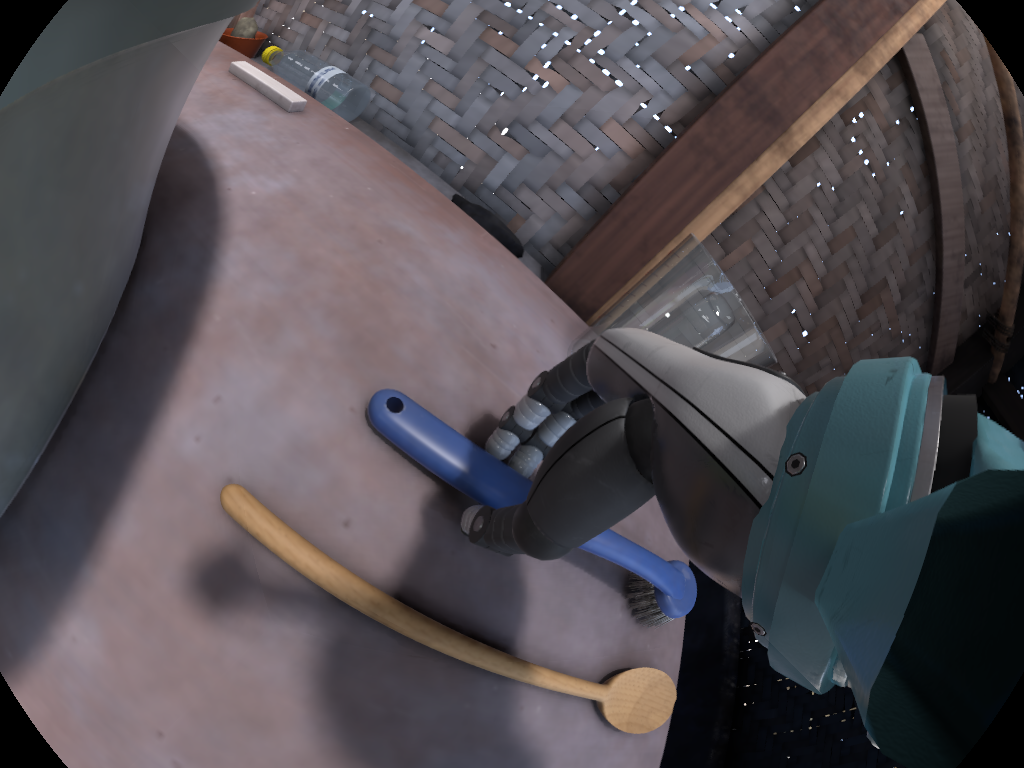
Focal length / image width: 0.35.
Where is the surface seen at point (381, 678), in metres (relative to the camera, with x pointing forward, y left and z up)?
(0.100, 0.052, -0.117)

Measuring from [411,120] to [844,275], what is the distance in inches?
23.89

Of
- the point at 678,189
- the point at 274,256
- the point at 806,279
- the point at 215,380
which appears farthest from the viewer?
the point at 806,279

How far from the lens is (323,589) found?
4.24 inches

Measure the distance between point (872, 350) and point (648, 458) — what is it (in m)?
0.574

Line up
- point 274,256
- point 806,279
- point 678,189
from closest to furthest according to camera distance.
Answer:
1. point 274,256
2. point 678,189
3. point 806,279

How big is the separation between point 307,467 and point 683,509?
138mm

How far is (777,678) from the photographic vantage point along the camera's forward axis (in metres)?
0.285

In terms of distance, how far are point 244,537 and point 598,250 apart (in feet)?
1.282

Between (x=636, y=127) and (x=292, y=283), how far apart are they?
0.372 meters

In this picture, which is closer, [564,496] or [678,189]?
[564,496]

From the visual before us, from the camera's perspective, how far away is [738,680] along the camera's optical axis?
1.093 feet

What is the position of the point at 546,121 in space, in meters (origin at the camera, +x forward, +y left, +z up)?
(0.330, -0.040, 0.303)

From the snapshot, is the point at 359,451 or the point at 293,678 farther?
the point at 359,451

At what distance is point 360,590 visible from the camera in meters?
0.108

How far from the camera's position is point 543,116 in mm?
327

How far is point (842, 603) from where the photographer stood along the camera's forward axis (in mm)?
15

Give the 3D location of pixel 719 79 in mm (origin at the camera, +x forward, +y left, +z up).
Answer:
(233, -224, 329)

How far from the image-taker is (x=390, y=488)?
0.491ft

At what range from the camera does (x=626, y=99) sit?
286 millimetres

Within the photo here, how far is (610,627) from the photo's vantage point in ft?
0.596

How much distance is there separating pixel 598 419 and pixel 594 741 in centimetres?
20.5

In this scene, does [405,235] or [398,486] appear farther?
[405,235]
